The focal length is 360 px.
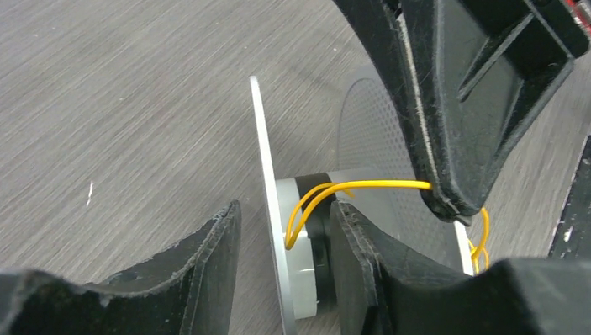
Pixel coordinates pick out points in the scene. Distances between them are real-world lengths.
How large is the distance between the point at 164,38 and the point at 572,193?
1.566 ft

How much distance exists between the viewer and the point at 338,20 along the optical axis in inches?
18.34

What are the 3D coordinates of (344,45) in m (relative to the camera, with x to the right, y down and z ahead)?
(0.060, -0.149, 0.444)

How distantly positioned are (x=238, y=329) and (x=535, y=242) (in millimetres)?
273

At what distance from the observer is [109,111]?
1.257ft

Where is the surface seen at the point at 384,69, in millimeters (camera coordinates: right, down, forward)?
(32, -35, 128)

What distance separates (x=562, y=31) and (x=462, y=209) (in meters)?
0.082

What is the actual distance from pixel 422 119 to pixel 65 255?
0.318m

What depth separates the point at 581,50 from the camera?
129mm

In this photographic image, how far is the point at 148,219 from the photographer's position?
32.5 cm

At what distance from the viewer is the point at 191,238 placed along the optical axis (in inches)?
3.99

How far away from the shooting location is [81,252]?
0.309 metres

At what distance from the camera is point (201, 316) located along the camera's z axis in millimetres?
73

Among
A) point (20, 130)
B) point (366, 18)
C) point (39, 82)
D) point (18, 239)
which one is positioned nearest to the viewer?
point (366, 18)

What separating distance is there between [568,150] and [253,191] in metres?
0.332

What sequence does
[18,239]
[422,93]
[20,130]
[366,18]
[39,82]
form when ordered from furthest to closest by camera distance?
[39,82]
[20,130]
[18,239]
[366,18]
[422,93]

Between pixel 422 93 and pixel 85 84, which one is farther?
pixel 85 84

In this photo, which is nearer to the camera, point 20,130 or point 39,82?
point 20,130

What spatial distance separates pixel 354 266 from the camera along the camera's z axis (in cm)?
8.7

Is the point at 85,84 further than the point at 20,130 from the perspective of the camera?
Yes

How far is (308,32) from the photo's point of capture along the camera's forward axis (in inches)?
17.84

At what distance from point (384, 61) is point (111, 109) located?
34.4 centimetres

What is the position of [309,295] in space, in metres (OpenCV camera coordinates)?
(0.007, 0.063, 0.177)
